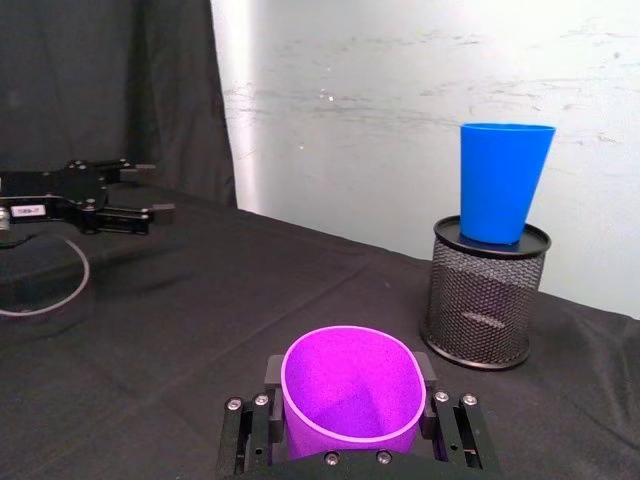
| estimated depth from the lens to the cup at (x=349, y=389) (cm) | 16.9 |
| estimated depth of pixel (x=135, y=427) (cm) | 24.3 |
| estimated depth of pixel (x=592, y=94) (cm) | 58.1 |
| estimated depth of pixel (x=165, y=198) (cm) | 77.1 |
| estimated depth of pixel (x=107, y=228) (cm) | 33.7 |
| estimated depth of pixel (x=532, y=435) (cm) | 24.1 |
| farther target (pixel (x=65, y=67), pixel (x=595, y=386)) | pixel (x=65, y=67) |
